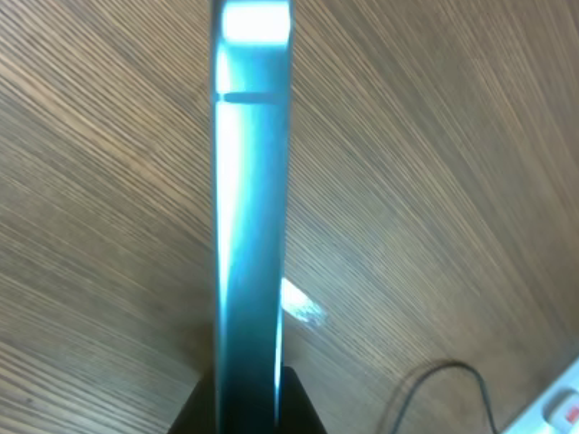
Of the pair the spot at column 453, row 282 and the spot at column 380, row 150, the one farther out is the spot at column 453, row 282.
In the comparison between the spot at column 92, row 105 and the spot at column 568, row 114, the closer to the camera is the spot at column 92, row 105.
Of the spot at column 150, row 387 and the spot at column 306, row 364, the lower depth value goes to the spot at column 150, row 387.
